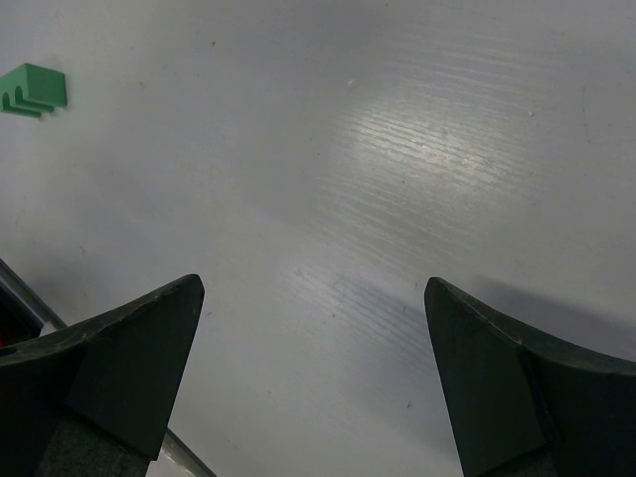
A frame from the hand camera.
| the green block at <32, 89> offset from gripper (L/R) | Left by 24 centimetres |
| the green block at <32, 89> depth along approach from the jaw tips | 22 centimetres |
